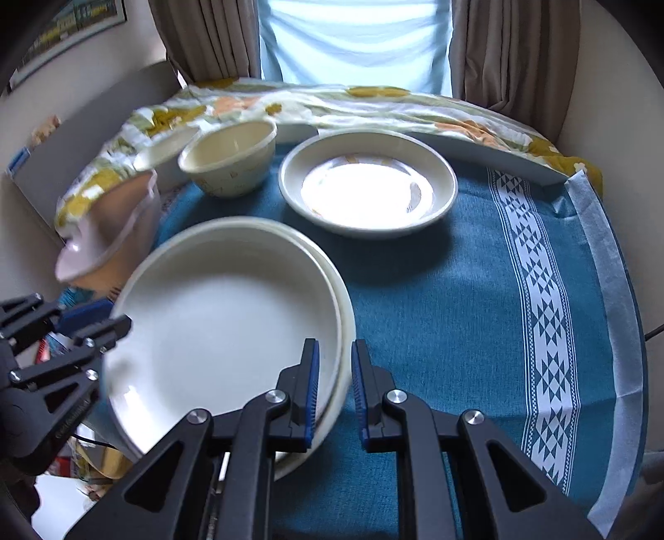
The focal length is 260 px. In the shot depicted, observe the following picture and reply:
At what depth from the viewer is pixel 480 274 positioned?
0.194 meters

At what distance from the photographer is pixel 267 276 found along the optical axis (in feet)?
0.603

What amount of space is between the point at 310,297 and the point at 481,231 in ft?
0.592

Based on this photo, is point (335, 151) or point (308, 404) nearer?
point (308, 404)

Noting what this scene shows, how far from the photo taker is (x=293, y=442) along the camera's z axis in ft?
0.215

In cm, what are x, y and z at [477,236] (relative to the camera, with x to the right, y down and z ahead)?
(14.0, -4.5, 21.6)

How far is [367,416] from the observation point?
0.073 m

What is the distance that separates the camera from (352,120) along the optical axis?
70.6 centimetres

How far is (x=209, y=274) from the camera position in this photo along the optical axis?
190 mm

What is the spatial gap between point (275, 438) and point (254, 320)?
0.119m

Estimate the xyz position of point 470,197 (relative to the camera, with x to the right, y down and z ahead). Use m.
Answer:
(0.153, -0.096, 0.243)

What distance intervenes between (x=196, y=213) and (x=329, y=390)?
0.244 meters

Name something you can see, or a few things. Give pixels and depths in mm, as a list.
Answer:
- blue cloth [477, 291]: 186 mm
- floral blanket [332, 104]: 766 mm

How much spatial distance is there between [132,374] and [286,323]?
12.7cm

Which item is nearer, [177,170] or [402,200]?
[402,200]

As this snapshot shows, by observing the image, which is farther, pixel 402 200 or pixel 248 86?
pixel 248 86

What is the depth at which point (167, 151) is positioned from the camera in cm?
30.1

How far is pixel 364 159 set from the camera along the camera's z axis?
0.271 metres
